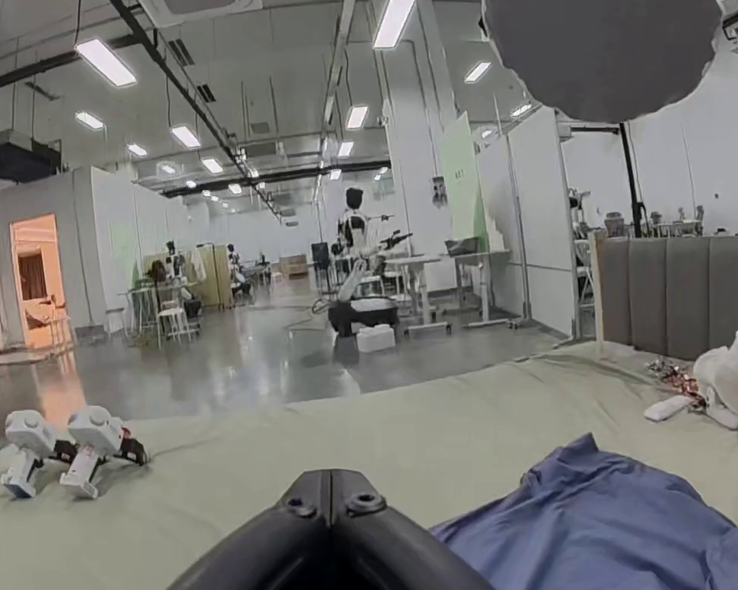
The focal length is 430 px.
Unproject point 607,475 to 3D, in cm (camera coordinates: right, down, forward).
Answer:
(40.5, 30.1, 61.9)

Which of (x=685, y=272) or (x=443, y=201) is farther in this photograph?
(x=443, y=201)

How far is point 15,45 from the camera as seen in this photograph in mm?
4287

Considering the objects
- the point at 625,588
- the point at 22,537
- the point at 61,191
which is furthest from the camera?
the point at 61,191

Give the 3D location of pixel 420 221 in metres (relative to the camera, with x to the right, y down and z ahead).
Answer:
(0.746, -1.052, 6.125)

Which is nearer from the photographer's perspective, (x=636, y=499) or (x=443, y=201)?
(x=636, y=499)

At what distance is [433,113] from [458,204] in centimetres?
238.9

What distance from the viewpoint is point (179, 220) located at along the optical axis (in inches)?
283.43

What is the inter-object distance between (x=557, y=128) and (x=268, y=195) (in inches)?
218.04

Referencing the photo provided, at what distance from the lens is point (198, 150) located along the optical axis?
7170 millimetres

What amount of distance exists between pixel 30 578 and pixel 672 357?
155.4 centimetres

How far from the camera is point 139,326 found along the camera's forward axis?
5.857m

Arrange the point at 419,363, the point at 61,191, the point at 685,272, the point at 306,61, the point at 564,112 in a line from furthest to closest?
1. the point at 306,61
2. the point at 61,191
3. the point at 419,363
4. the point at 564,112
5. the point at 685,272

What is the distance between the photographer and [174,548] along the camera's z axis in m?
0.561

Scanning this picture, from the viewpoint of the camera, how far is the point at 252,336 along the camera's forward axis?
16.846 ft

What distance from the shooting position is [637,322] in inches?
47.07

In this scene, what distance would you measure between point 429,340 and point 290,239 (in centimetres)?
422.4

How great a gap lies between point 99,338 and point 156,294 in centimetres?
129.1

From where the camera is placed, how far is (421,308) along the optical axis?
4648 mm

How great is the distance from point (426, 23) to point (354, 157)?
2.744m

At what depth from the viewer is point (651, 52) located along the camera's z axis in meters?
1.094

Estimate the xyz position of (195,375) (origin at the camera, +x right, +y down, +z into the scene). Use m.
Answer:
(-1.584, 0.753, 3.693)

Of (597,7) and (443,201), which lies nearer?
(597,7)
